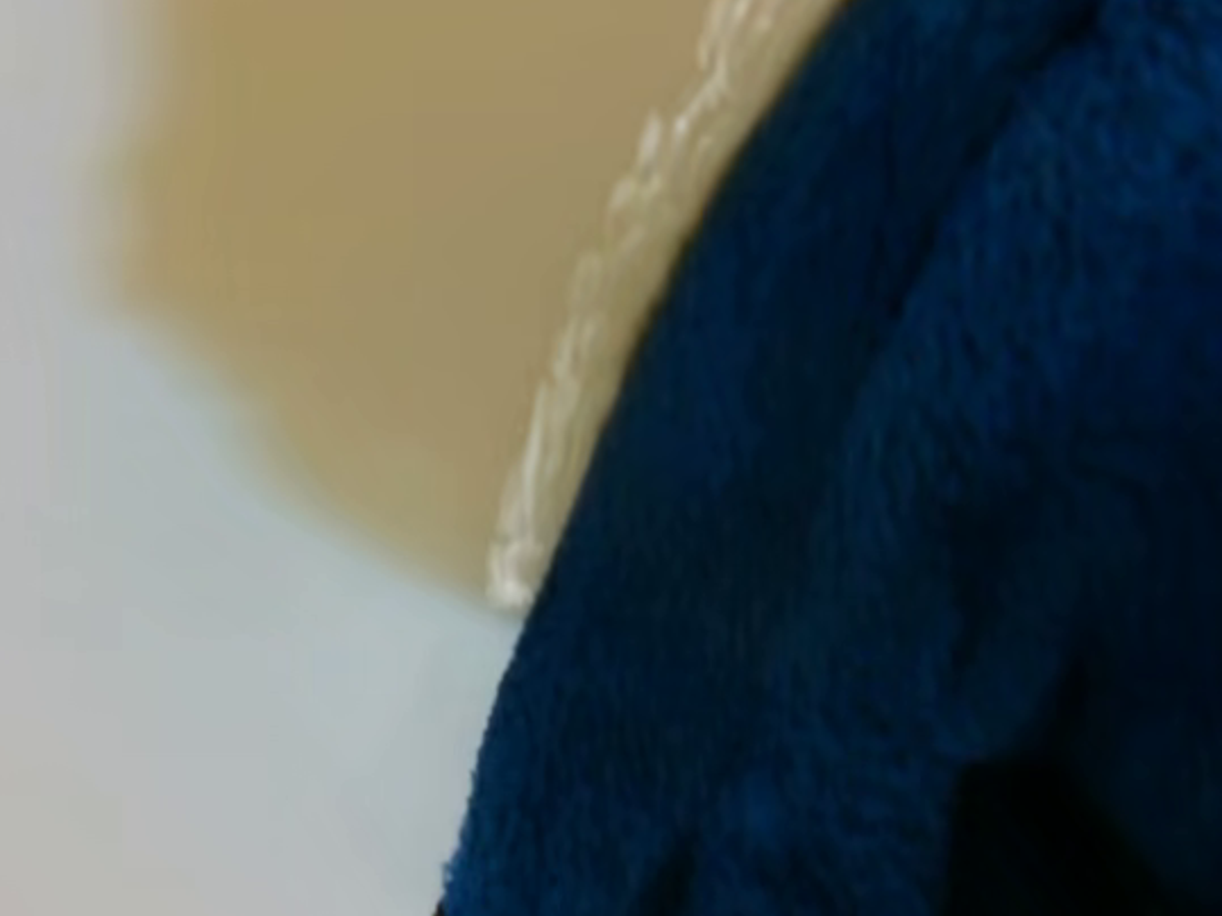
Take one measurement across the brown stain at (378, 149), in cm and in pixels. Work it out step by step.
Real size ≈ 3.9 cm
Endpoints: (160, 54), (582, 239)
Size in the image = √((582 - 160)² + (239 - 54)²) = 461 px
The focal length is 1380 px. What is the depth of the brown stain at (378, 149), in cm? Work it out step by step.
Depth = focal length × real size / size in the image = 1380 × 3.9 / 461 = 11.7 cm
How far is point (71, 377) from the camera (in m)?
0.135
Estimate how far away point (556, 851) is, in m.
0.131
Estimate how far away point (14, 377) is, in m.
0.139
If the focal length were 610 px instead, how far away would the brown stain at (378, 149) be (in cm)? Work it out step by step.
Depth = focal length × real size / size in the image = 610 × 3.9 / 461 = 5.2 cm
